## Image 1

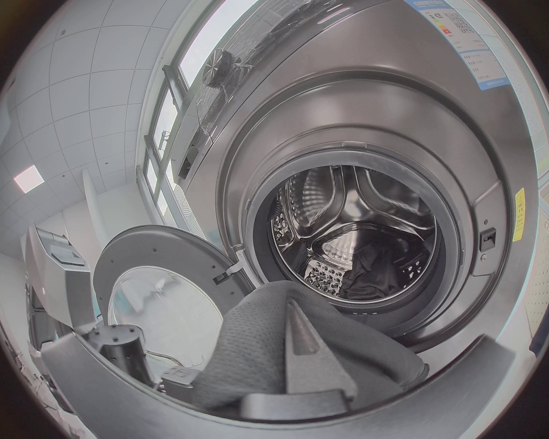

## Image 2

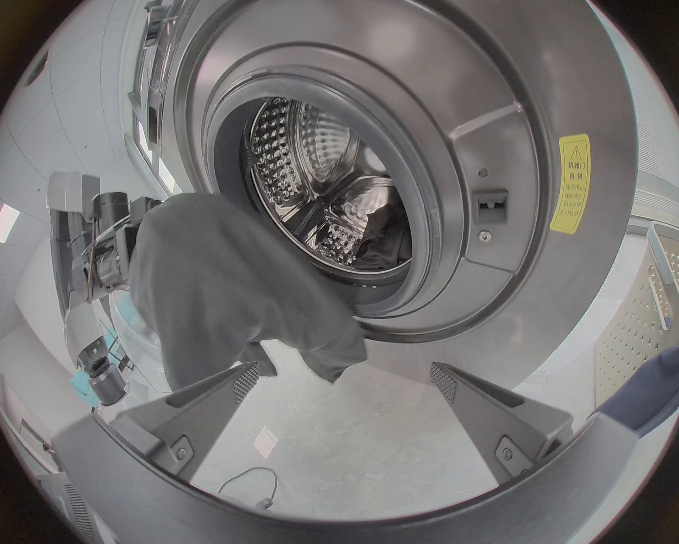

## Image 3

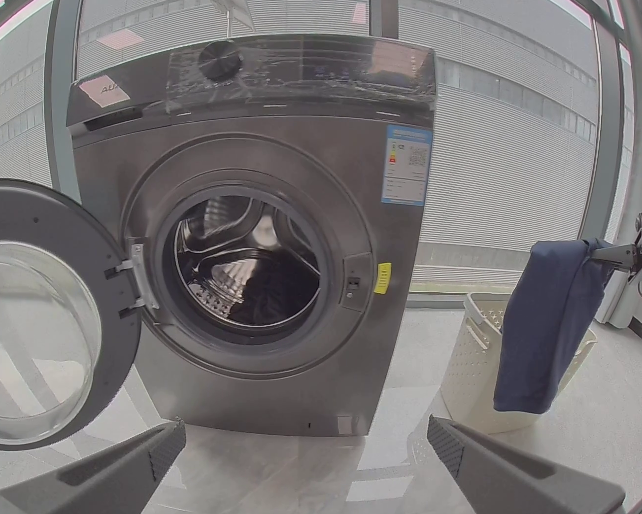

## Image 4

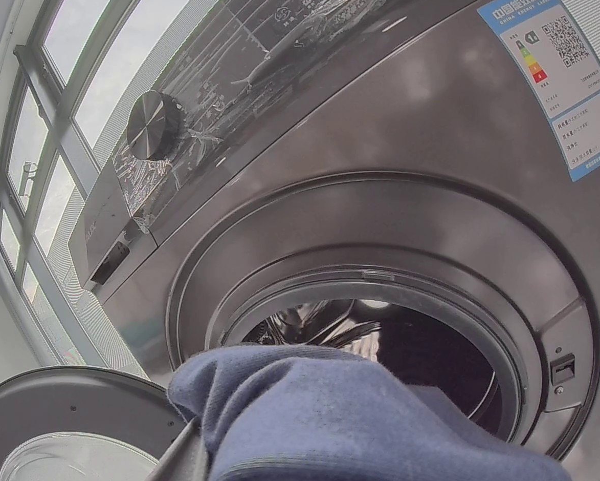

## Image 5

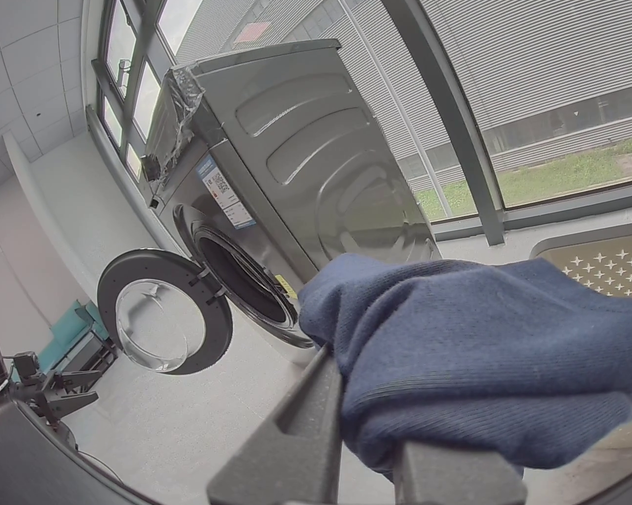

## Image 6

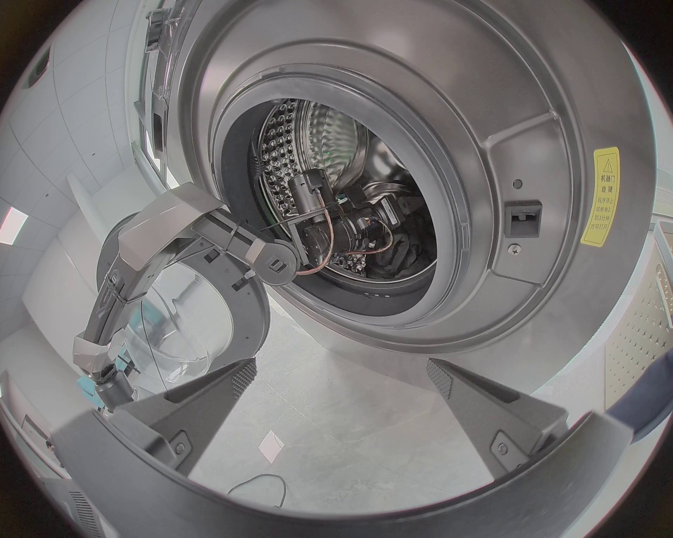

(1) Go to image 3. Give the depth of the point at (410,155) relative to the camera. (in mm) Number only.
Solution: 350
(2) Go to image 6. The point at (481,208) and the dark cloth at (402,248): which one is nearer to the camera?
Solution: point at (481,208)
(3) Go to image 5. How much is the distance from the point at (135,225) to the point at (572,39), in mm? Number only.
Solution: 5034
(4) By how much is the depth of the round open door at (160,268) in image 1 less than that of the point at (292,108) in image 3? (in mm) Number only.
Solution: 75
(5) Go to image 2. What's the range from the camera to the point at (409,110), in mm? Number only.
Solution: 75
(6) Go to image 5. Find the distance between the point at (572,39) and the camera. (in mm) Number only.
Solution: 332
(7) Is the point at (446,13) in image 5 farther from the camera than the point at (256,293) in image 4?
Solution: Yes.
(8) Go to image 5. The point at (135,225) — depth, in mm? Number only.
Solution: 3773
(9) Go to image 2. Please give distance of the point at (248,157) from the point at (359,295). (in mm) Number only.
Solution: 277
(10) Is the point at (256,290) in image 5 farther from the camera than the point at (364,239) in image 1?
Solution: Yes.
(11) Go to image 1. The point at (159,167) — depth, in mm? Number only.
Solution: 2251
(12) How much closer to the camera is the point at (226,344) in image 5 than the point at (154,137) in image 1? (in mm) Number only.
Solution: 1246
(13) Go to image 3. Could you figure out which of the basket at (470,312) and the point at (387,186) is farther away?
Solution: basket at (470,312)
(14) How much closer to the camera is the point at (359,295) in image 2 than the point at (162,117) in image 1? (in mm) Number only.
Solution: 1342
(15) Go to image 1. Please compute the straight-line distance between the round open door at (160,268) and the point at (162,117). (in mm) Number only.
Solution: 2605
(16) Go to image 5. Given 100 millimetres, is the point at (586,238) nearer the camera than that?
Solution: No.
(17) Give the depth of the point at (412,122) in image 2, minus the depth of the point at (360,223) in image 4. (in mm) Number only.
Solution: -106
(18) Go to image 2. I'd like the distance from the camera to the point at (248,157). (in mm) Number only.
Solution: 234
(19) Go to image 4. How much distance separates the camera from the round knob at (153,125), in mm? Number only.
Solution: 185
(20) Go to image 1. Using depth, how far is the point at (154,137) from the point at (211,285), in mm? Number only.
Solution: 3229
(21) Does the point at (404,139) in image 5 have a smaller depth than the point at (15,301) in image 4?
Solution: Yes.
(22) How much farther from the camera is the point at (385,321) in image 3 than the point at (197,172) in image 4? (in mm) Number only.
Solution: 247
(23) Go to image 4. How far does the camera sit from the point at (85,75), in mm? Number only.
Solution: 1108
